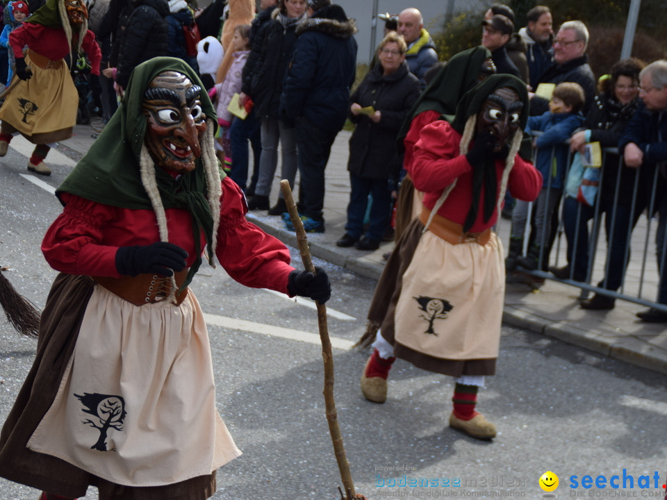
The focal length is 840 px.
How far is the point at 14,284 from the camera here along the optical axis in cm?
569

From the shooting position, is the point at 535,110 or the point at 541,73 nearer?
the point at 535,110

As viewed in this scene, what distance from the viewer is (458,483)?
13.0ft

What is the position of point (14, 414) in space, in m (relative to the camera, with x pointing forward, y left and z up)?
(2.85, 1.09, -0.56)

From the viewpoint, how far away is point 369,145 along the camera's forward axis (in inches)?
292

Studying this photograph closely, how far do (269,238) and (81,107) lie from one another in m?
9.88

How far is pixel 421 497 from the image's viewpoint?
12.5 ft

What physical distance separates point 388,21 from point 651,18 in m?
9.97

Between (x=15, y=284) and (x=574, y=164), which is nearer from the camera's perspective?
(x=15, y=284)

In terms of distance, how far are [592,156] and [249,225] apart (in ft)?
13.6

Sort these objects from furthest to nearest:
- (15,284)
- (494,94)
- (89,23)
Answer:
(89,23) > (15,284) > (494,94)

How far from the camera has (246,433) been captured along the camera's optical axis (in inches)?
164

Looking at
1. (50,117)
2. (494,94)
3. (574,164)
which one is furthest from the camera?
(50,117)

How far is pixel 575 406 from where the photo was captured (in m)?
4.97

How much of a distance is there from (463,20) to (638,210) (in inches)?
459

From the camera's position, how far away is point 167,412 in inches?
110

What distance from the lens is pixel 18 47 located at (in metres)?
7.99

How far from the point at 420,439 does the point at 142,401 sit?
2.00 metres

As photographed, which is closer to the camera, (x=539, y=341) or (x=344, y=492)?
(x=344, y=492)

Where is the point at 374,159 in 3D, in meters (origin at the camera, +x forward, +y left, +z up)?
(7.42, -0.36, 0.80)

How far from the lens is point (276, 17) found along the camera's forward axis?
26.0ft

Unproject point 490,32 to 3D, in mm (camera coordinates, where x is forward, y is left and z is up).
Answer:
(7123, -1328, 1841)

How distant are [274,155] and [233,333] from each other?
11.1 feet
